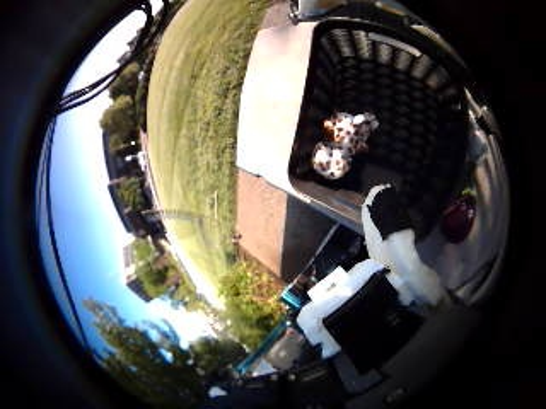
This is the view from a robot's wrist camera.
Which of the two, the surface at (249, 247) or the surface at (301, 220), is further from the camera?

The surface at (249, 247)

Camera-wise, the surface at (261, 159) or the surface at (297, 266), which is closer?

The surface at (261, 159)

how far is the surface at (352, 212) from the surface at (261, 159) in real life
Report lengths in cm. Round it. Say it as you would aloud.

Thirty-five centimetres

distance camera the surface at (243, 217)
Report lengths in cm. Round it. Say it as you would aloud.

One hundred sixty-seven centimetres

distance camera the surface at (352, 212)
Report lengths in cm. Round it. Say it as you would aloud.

Twenty-one centimetres

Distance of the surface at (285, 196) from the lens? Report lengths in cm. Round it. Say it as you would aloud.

One hundred twelve centimetres

